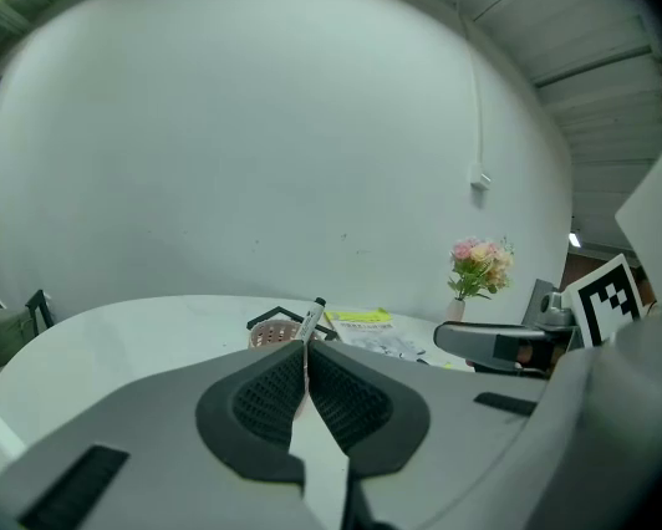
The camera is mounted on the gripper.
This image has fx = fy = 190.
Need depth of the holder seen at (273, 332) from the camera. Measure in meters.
0.230m
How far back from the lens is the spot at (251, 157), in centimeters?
43.6cm
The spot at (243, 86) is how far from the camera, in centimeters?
37.4cm
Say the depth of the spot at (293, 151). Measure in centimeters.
46.2cm
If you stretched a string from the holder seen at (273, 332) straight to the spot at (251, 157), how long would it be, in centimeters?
45.8cm
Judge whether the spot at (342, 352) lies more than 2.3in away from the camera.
Yes
